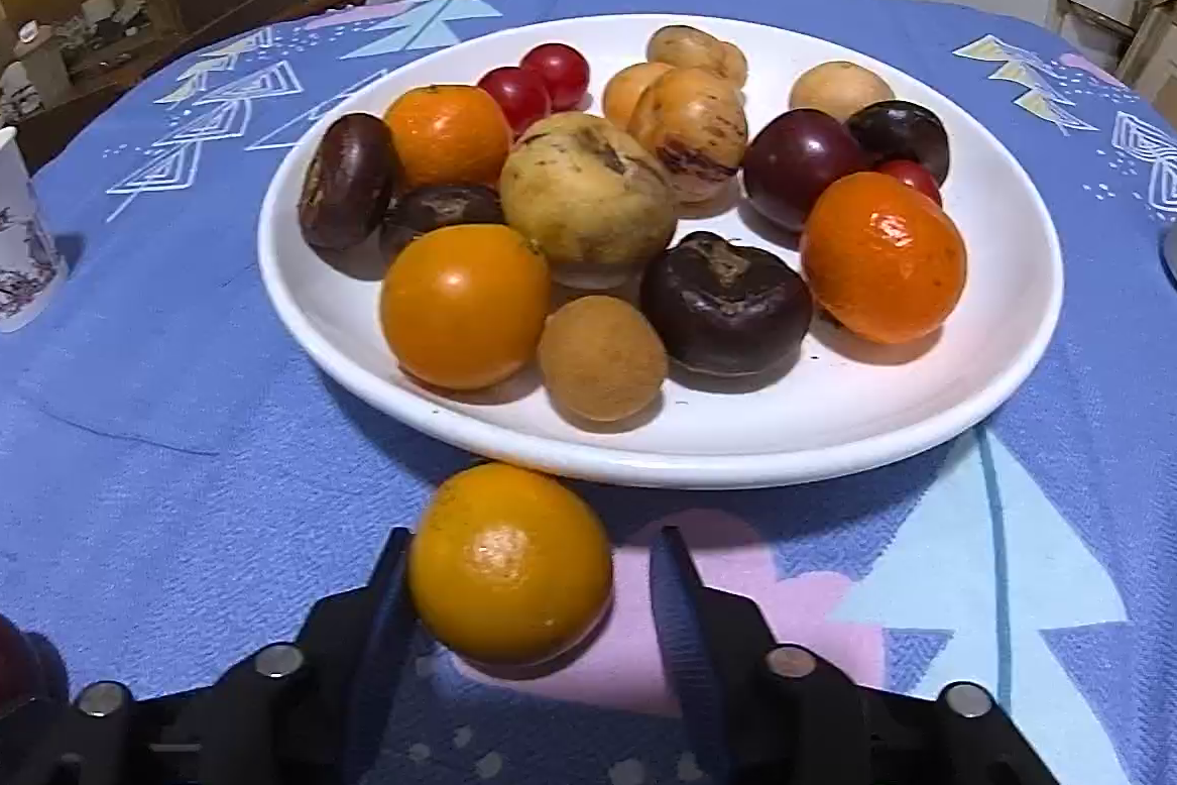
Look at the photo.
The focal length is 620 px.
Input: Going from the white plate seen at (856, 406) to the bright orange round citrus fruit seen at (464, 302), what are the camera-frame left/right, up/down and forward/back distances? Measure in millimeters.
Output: 92mm left / 22mm up / 9mm back
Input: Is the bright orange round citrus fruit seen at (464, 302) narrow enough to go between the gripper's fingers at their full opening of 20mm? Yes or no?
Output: No
